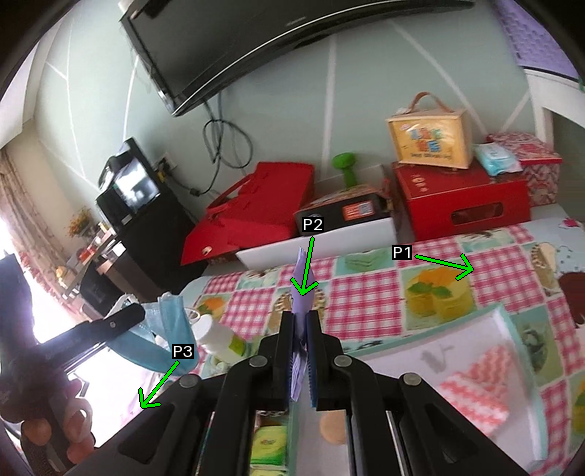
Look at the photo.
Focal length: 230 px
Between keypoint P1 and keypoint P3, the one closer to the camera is keypoint P1.
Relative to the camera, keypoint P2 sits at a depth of 128 mm.
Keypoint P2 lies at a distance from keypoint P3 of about 539 mm.
